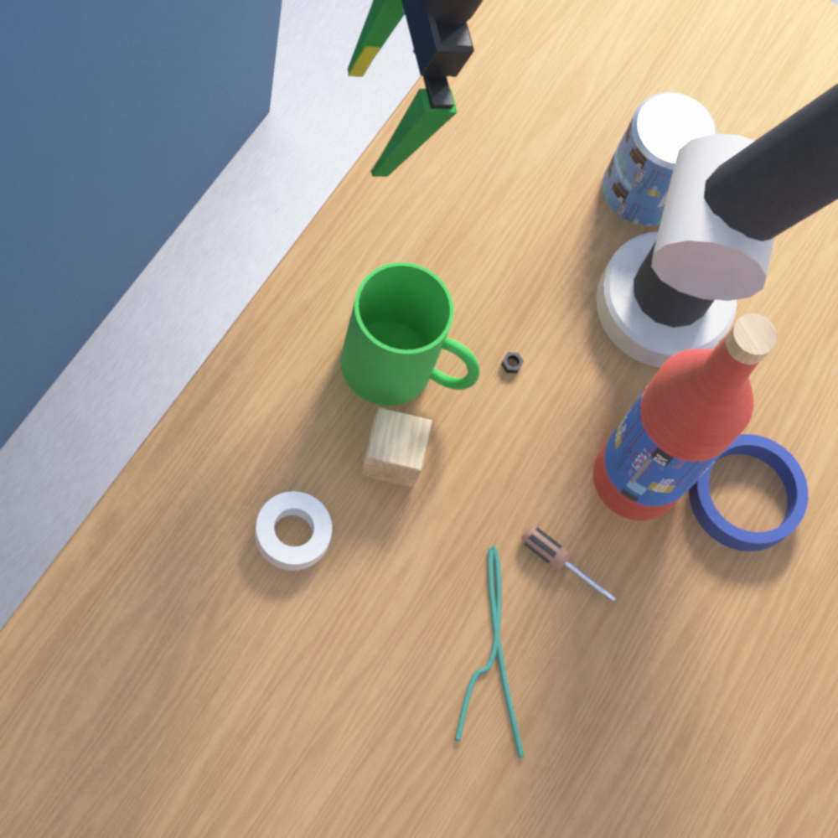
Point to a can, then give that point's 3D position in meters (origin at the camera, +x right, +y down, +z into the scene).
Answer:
(652,155), at (0.193, -0.218, 1.381)

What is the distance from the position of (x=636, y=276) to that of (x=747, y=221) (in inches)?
7.49

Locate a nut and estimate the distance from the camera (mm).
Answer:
(514, 357), 1413 mm

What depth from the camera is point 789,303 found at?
147.5 cm

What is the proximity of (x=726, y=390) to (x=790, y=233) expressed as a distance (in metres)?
0.381

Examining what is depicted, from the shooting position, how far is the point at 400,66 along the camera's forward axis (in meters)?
2.461

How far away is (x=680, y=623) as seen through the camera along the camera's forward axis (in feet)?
4.448

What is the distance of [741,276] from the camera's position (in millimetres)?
1274

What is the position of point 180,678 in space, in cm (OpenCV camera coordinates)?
(-18.3, 19.9, 128.3)

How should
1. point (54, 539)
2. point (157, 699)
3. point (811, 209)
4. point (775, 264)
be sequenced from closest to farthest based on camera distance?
1. point (811, 209)
2. point (157, 699)
3. point (775, 264)
4. point (54, 539)

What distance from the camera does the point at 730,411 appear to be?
3.898 feet

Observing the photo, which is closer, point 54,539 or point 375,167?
point 375,167

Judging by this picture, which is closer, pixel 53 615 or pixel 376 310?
pixel 53 615

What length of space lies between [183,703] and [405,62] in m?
1.411

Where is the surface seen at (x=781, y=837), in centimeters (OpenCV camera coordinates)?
(28.3, 32.7, 130.6)

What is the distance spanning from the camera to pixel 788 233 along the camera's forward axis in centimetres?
150.0

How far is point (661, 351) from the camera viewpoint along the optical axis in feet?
4.606

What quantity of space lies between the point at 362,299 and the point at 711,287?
0.275 metres

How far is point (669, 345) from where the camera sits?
140.4 centimetres
